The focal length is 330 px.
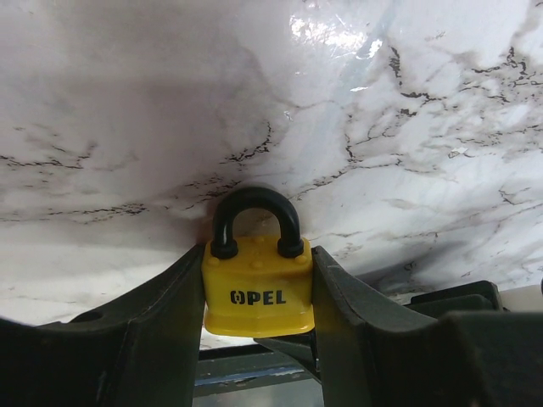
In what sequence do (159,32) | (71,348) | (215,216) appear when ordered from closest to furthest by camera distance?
(71,348) < (159,32) < (215,216)

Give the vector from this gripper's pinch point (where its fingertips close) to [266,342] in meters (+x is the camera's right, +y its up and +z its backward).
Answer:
(0.002, -0.059, -0.041)

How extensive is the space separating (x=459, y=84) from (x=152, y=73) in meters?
0.093

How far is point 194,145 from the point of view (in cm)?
10.4

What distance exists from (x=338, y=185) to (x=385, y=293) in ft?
0.474

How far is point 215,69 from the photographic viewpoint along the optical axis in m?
0.086

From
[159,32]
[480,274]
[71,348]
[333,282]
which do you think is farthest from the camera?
[480,274]

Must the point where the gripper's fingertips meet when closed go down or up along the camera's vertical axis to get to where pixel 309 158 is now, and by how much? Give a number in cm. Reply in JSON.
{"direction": "up", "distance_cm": 3.6}

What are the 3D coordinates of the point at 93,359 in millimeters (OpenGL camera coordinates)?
(-28, -24, -52)

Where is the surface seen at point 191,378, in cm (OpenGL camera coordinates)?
(-2.7, -5.5, -10.7)

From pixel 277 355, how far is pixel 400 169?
0.246m

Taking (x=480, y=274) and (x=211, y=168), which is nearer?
(x=211, y=168)

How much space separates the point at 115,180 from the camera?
10.8 centimetres

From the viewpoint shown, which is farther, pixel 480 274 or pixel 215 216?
pixel 480 274

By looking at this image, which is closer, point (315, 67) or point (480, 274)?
point (315, 67)

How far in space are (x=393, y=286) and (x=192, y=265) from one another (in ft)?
0.559

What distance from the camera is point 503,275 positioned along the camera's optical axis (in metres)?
0.274

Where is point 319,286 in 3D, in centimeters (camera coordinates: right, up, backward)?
(1.4, -2.5, -10.6)

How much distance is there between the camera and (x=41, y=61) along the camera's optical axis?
0.076 metres

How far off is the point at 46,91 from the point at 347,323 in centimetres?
9.0

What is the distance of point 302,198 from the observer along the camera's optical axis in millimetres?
136

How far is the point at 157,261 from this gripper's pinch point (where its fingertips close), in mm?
47

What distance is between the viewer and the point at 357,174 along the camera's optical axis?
131mm

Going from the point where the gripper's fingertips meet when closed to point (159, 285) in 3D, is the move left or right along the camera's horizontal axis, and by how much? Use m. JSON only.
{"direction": "left", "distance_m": 0.026}

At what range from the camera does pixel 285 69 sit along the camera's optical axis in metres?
0.090

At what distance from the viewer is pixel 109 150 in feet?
0.323
